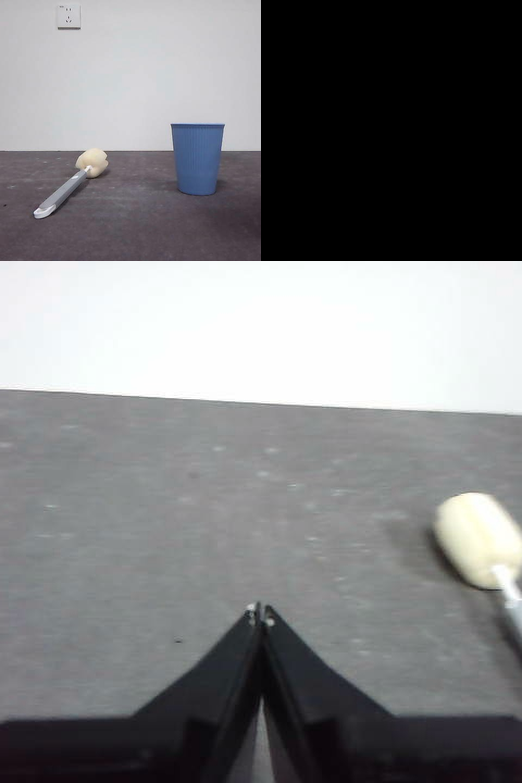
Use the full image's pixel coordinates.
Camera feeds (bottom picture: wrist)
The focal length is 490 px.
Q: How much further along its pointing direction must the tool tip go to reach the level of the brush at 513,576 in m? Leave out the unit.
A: 0.222
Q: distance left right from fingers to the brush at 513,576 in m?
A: right 0.191
